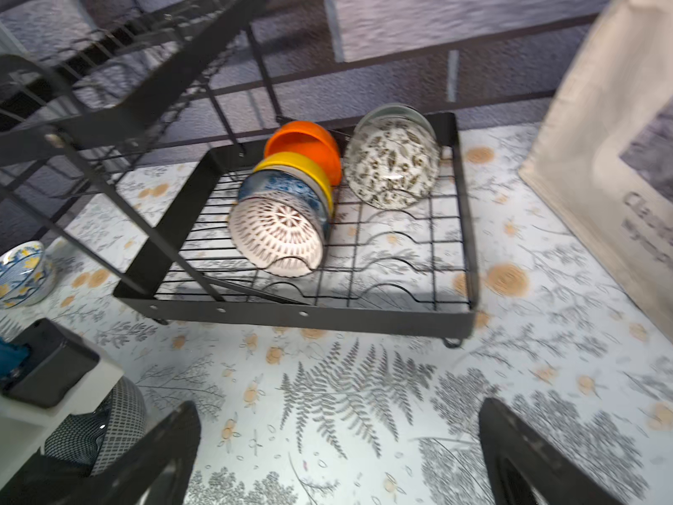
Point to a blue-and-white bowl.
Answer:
[280,185]

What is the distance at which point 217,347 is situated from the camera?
34.5 centimetres

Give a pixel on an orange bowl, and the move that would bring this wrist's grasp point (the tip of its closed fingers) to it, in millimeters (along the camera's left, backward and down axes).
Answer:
(305, 139), offset (43, -294, -196)

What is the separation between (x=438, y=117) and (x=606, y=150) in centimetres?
19.0

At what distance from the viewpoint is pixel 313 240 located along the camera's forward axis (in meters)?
0.36

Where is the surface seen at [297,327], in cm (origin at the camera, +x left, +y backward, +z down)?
(4.1, -30.2, 7.5)

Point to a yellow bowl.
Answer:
(302,165)

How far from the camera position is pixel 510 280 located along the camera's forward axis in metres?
0.30

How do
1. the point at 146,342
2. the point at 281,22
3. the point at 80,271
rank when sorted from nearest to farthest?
1. the point at 146,342
2. the point at 281,22
3. the point at 80,271

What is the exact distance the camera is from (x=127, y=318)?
40.9 cm

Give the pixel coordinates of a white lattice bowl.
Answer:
[279,235]

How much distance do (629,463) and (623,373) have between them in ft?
0.21

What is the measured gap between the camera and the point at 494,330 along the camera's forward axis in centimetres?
27.9

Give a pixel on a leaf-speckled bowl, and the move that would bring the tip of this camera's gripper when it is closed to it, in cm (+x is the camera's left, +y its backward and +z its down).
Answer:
[393, 161], offset (-7.1, -26.1, -15.8)

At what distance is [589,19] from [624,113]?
227 mm

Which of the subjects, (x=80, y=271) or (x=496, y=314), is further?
(x=80, y=271)

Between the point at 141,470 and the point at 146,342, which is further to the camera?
the point at 146,342

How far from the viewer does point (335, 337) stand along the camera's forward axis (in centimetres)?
31.6

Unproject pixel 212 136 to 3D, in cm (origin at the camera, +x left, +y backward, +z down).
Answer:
(27.5, -62.9, -23.9)

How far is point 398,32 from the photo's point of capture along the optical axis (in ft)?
1.38

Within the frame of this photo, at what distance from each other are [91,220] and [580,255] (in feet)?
2.74

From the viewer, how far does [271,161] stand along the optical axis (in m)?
0.33
